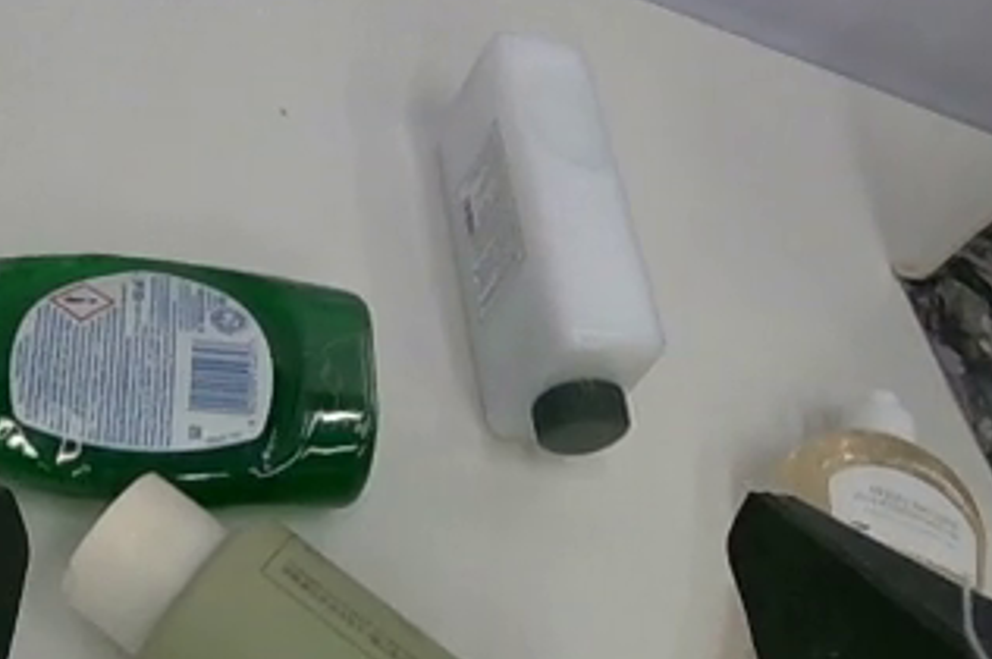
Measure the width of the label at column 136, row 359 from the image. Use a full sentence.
Measured across, the label at column 136, row 359 comes to 3.3 inches.

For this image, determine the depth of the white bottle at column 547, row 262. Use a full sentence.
Relative to the camera, the white bottle at column 547, row 262 sits at a depth of 17.9 inches.

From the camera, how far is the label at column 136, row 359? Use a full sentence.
Along the camera's viewing axis, the label at column 136, row 359 is 15.8 inches out.

